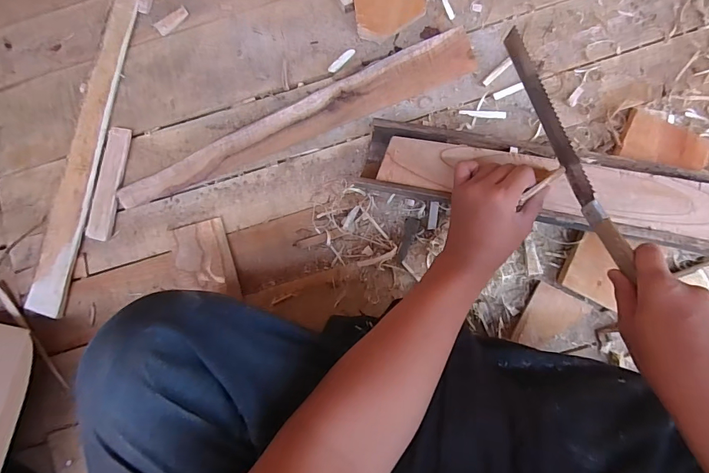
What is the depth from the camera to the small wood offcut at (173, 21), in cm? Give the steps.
Opposite edges: (157, 31), (188, 11)
Actual size across the line of sight ≈ 5.2 cm
Size in pixels = √((188 - 157)² + (31 - 11)²) = 37 px
Focal length ≈ 390 px
Distance from the camera = focal length × actual size / size in pixels = 390 × 5.2 / 37 = 54.8 cm
